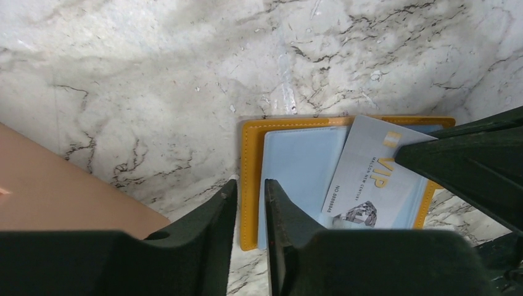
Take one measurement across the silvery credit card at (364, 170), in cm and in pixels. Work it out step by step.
Actual size ≈ 5.5 cm
Edges: (338, 161), (412, 188)
Apparent size = sqrt((412 - 338)^2 + (188 - 161)^2) = 79 px
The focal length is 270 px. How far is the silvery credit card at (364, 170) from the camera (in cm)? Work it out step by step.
Distance from the camera = focal length * actual size / apparent size = 270 * 5.5 / 79 = 18.8 cm
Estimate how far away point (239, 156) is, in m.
0.18
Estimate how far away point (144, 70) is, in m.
0.14
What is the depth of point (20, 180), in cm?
11.9
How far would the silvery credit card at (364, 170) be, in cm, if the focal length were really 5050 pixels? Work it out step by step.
Distance from the camera = focal length * actual size / apparent size = 5050 * 5.5 / 79 = 351.6 cm
